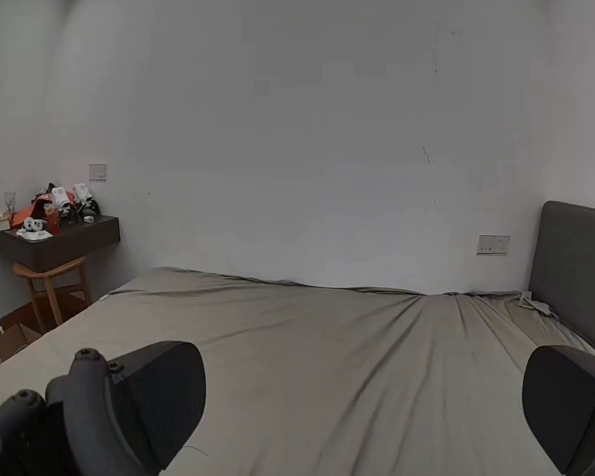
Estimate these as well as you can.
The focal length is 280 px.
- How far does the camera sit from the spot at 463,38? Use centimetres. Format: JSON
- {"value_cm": 93}
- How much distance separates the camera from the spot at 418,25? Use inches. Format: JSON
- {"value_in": 38}
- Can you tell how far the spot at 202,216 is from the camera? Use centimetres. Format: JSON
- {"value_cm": 138}
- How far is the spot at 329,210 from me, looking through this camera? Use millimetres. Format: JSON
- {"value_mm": 1252}
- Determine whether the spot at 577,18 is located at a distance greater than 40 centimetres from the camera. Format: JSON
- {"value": true}
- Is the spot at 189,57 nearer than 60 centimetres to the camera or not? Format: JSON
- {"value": false}
